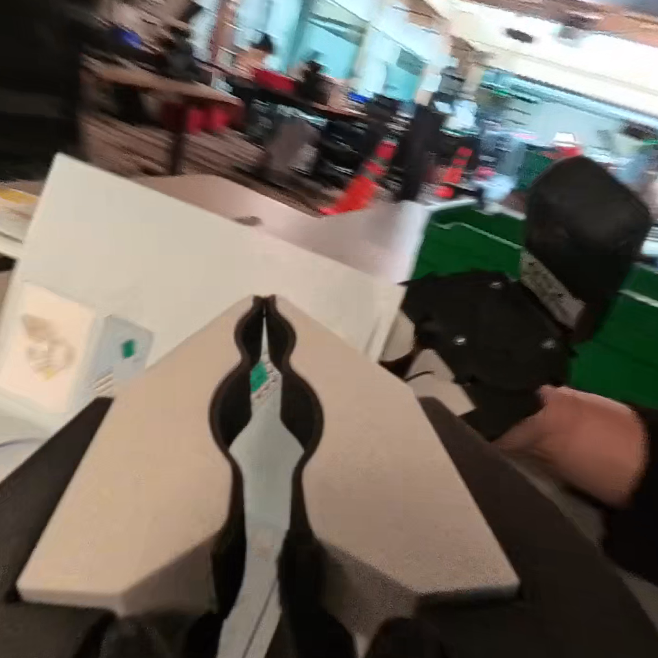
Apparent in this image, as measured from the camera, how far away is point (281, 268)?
0.202 m

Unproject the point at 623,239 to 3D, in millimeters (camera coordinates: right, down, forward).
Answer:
(101, -31, 198)

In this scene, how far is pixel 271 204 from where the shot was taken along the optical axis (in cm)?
79.4

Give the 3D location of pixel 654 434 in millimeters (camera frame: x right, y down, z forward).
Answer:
(175, 59, 307)

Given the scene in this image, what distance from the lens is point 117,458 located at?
0.079 m

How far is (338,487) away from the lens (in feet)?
0.256

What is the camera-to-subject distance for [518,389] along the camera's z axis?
0.252 m

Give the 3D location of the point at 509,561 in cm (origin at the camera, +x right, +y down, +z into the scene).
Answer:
(2.3, 3.0, 7.0)

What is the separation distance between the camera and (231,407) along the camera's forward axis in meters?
0.096

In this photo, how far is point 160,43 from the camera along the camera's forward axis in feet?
10.739

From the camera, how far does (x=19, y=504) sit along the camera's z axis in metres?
0.069

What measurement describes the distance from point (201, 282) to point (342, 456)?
0.139m

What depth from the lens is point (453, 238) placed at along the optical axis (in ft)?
1.758
